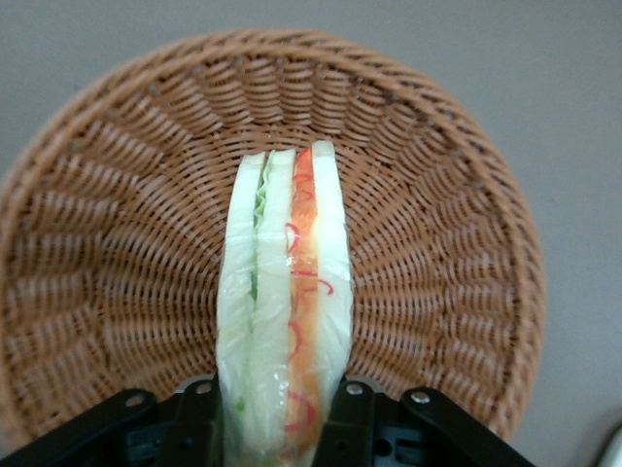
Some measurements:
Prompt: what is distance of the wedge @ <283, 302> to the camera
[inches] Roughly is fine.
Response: approx. 5 inches

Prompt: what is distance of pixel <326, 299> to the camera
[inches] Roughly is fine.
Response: approx. 5 inches

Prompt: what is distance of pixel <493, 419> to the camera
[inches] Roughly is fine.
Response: approx. 8 inches

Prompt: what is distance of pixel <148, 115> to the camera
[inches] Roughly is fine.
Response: approx. 8 inches

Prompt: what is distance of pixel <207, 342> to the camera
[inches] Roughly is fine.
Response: approx. 9 inches

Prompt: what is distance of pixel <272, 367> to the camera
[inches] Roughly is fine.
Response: approx. 5 inches

